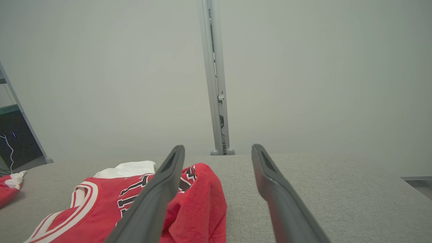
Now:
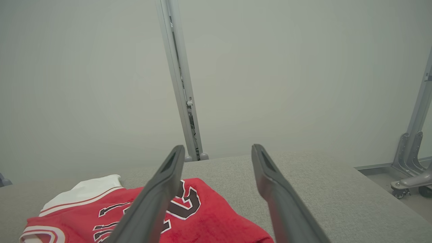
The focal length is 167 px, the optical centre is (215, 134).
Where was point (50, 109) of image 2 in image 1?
[92, 96]
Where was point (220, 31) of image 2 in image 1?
[259, 25]
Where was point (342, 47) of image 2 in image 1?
[392, 45]
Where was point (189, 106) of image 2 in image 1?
[220, 101]
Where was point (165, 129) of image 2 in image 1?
[195, 122]
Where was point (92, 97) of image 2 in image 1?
[131, 87]
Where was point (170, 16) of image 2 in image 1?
[209, 9]
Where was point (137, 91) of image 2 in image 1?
[171, 84]
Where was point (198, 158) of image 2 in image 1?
[224, 152]
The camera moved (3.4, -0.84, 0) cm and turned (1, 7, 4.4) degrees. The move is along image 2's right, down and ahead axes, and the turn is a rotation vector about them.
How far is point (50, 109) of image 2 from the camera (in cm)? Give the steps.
In image 1: (92, 96)
Lens distortion: too large to triangulate
Estimated depth ≈ 66.6 cm
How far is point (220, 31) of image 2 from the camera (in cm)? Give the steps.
In image 1: (259, 25)
Lens distortion: small
Without the rotation = (259, 25) rotated by (-1, -7, -4.4) degrees = (229, 29)
Disparity in x = 229 - 220 = 9 px, too small to triangulate
Estimated depth ≈ 59.4 cm
